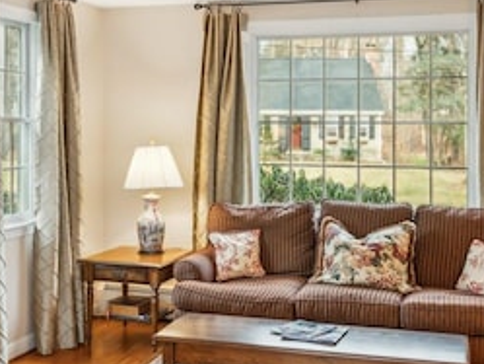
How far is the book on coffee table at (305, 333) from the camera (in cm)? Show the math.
Edge pixels: (272, 328), (345, 336)
True size ≈ 36.5 cm
Size in pixels = √((345 − 272)² + (336 − 328)²) = 73 px
Focal length ≈ 840 px
Distance from the camera = focal length × true size ÷ size in pixels = 840 × 36.5 ÷ 73 = 420.0 cm
